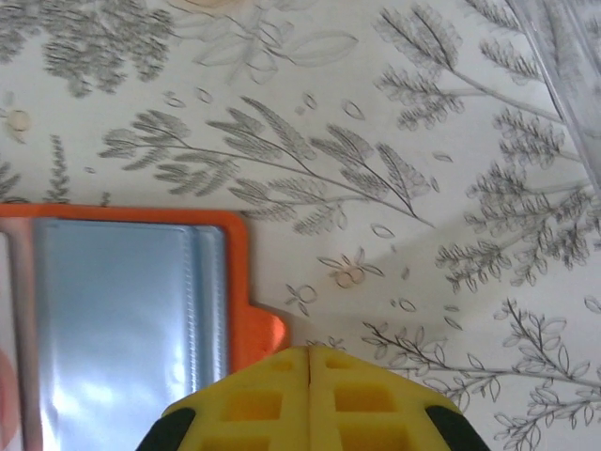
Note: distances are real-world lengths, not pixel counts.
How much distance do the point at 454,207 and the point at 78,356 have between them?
0.131 m

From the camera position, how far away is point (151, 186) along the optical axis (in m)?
0.123

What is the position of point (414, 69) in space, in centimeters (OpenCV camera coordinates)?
(3.2, -4.5, 10.4)

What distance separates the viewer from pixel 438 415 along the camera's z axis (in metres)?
0.060

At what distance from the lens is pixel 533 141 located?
100 mm

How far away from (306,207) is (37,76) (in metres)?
0.107

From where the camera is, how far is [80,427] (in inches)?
4.91

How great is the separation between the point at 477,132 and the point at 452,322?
0.055 metres

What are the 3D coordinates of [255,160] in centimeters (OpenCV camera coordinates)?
(-1.5, -2.0, 11.6)

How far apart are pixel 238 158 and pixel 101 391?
0.091m

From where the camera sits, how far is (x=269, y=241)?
0.117 metres

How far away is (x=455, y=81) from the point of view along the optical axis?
0.336 feet

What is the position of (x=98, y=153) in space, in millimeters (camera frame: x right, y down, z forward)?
(-71, -25, 126)

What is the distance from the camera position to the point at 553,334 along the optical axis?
4.07 inches

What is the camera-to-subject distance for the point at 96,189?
0.127 metres

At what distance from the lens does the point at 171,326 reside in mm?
118

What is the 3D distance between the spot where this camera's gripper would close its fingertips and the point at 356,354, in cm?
2.7

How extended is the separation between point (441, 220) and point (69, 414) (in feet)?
0.457

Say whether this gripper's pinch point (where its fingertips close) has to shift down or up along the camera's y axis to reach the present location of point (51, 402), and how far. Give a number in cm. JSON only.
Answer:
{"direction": "down", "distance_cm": 2.6}

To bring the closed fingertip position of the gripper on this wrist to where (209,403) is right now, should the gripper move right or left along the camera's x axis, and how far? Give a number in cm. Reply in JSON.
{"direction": "left", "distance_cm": 1.8}

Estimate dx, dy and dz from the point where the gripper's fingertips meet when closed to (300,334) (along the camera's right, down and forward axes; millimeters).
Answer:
(-2, -1, 25)

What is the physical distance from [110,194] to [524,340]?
140 millimetres
